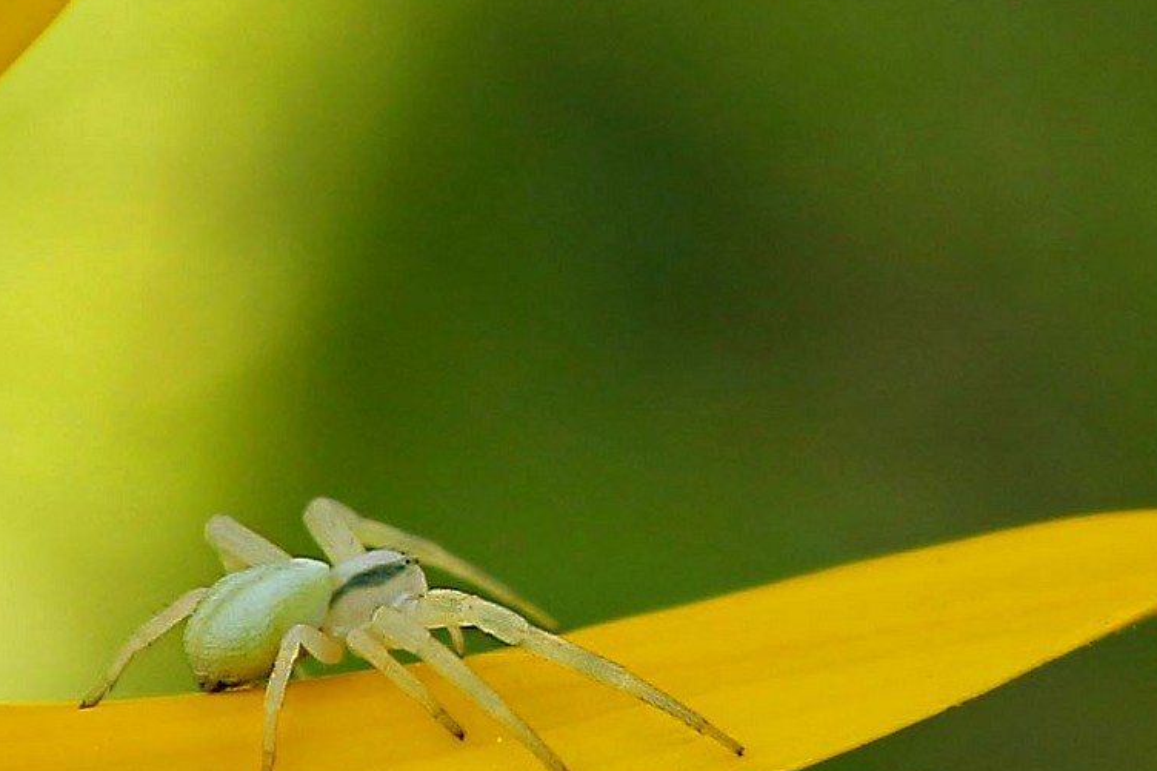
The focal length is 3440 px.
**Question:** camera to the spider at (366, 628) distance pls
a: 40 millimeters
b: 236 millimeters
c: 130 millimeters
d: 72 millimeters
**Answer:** d

